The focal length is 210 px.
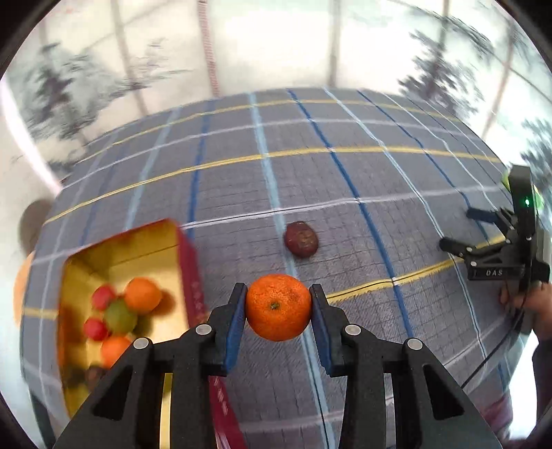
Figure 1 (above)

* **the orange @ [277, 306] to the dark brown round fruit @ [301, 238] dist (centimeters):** 10.4
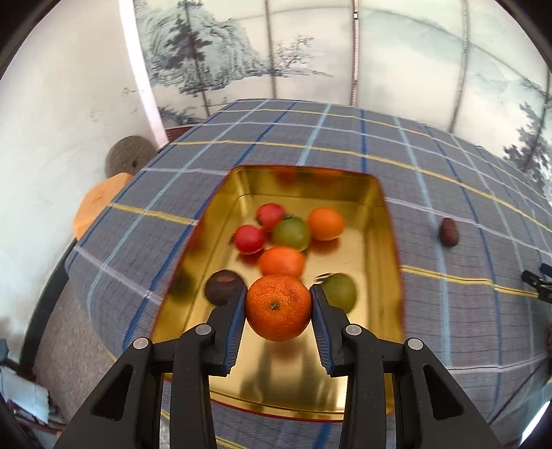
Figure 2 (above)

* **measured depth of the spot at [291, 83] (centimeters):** 91.5
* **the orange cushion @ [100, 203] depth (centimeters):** 59.8
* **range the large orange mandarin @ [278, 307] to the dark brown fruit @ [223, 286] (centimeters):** 8.3
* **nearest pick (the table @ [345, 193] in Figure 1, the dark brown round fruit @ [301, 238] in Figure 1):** dark brown round fruit
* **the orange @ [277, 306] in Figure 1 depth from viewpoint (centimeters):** 9.8
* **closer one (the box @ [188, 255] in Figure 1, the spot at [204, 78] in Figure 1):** box @ [188, 255] in Figure 1
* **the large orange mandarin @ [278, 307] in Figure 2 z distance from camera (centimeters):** 9.9
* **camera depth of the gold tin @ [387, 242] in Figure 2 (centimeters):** 17.7
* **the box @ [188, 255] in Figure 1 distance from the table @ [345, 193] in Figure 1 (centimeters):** 19.7
